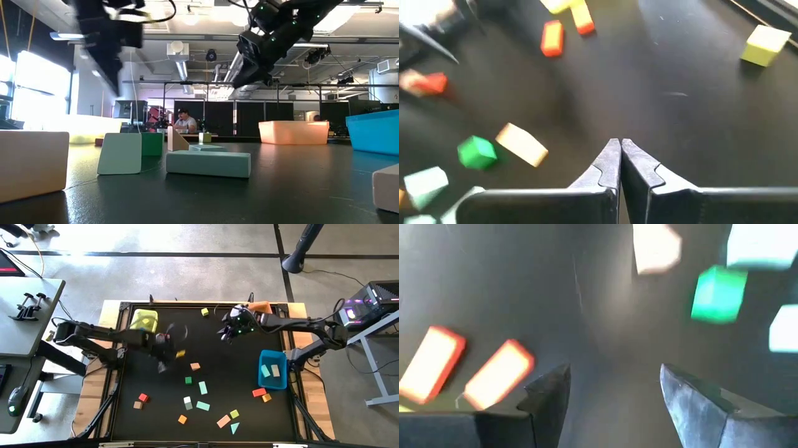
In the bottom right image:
Q: From the wrist camera, does the green block at [719, 293] show up left or right of the gripper?
A: right
Q: Estimate how much forward motion is left before the fingertips draw level with the green block at [719, 293].
A: 0.082 metres
Q: How big a vertical shift, in the gripper's own frame, aims the gripper at the green block at [719, 293]?
A: up by 0.032 metres
